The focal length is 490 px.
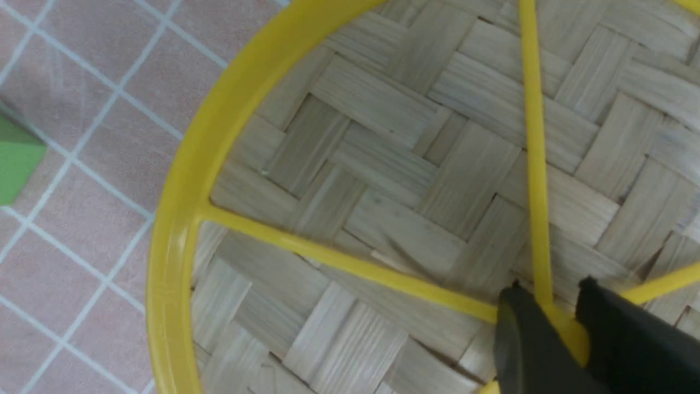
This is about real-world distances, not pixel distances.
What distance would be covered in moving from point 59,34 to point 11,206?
0.09 meters

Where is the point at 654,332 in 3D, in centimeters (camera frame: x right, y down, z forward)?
(5.3, 2.3, 8.9)

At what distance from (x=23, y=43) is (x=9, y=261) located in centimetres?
10.8

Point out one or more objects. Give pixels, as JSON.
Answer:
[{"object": "small yellow knob", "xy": [569, 333]}]

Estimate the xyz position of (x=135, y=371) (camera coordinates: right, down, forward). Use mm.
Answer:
(-113, 83, 251)

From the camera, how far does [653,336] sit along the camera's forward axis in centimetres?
8.8

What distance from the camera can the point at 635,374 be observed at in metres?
0.08

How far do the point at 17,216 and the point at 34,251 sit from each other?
19mm

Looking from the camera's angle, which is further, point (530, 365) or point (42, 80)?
point (42, 80)

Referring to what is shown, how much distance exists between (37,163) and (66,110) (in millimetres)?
30

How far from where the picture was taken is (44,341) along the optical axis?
25.1 centimetres

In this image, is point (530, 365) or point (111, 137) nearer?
point (530, 365)

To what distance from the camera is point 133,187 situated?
0.806 ft

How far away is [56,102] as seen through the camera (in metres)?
0.24

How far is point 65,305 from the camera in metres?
0.25

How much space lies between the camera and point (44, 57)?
0.24 metres

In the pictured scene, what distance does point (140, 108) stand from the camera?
0.802 ft

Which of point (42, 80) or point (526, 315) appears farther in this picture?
point (42, 80)
